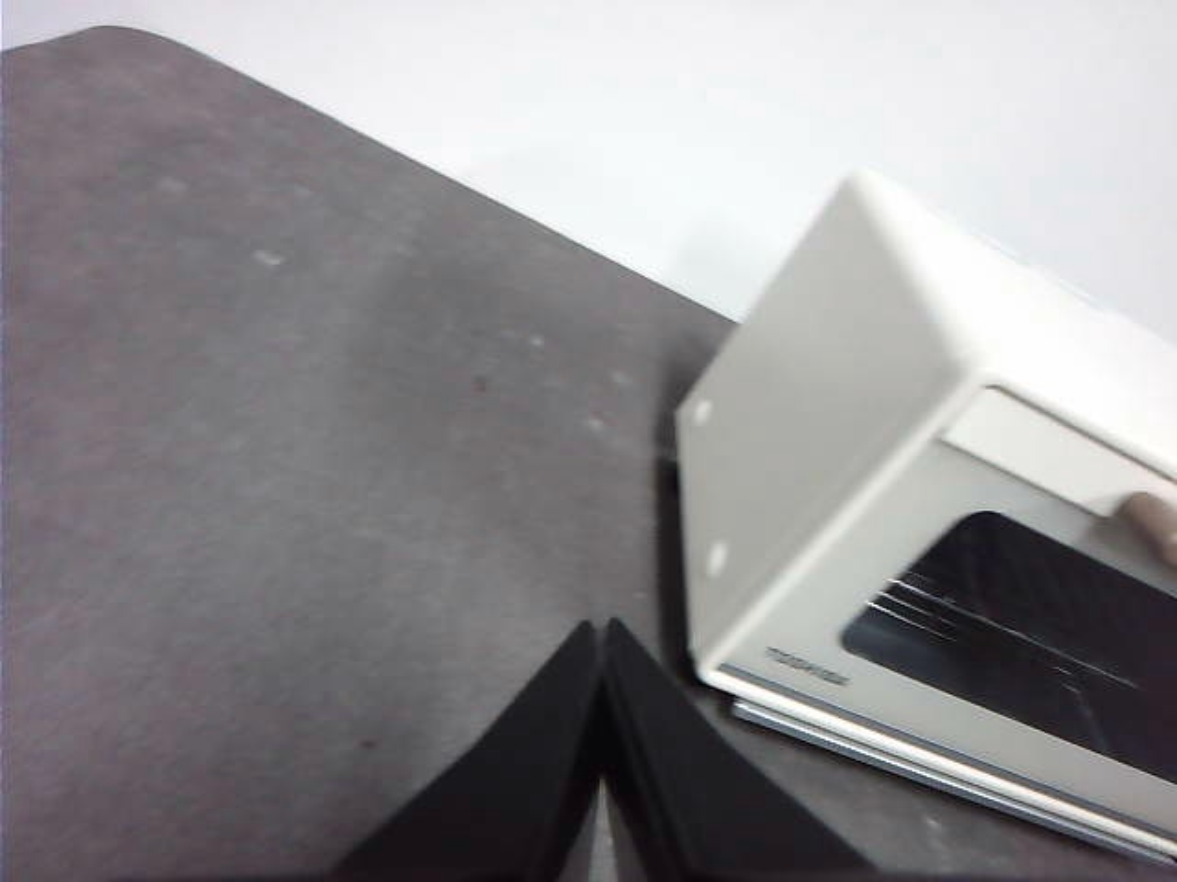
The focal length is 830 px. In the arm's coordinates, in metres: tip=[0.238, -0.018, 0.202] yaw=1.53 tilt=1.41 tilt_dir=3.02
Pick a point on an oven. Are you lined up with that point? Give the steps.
Oven: pixel (865, 478)
Going straight down, the gripper lands: below the picture
Gap right in the picture ≈ 0.118 m
Gap up in the picture ≈ 0.159 m
Picture right, in the arm's axes = (cos(yaw), sin(yaw)) = (cos(1.53), sin(1.53)) = (0.041, 0.999)
Picture up, in the arm's axes = (-sin(yaw), cos(yaw)) = (-0.999, 0.041)
Move = gap right × picture right + gap up × picture up = 0.118 × (0.041, 0.999) + 0.159 × (-0.999, 0.041) = (-0.154, 0.124) m
Goal = tip + move = (0.238, -0.018) + (-0.154, 0.124) = (0.084, 0.106) m
Distance to move = √((-0.154)² + 0.124²) = 0.198 m
Lined up (within 0.02 m)? 0.198 ≥ 0.02, so no
